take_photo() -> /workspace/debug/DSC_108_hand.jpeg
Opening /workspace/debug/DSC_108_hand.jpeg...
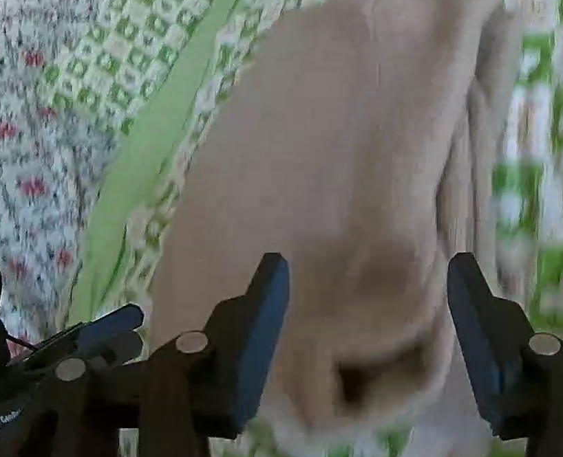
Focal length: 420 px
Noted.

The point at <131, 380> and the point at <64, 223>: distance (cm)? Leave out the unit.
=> 67.2
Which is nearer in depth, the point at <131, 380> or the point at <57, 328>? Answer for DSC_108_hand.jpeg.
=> point at <131, 380>
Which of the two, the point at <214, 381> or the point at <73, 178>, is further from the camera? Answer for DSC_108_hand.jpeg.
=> point at <73, 178>
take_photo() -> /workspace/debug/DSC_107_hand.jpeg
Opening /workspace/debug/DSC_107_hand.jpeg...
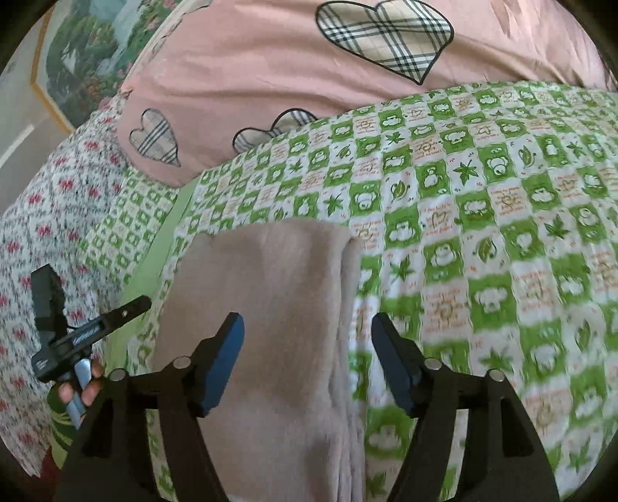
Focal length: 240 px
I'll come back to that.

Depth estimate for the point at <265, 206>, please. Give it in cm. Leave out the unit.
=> 34.8
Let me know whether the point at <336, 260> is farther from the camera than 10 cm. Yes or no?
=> Yes
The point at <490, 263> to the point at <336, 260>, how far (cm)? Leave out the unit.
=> 13.3
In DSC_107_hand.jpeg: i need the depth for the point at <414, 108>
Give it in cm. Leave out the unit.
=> 28.2
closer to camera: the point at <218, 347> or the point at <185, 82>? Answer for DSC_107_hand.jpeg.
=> point at <218, 347>
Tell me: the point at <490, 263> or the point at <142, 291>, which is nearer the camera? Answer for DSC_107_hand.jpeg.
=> point at <490, 263>
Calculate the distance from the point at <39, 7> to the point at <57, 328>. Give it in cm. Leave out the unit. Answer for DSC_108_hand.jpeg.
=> 53.4
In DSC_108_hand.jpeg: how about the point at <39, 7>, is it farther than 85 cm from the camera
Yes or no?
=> No
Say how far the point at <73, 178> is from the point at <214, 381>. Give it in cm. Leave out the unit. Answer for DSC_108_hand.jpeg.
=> 70.6
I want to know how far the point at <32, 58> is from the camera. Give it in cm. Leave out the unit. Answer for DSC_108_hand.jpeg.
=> 62.3
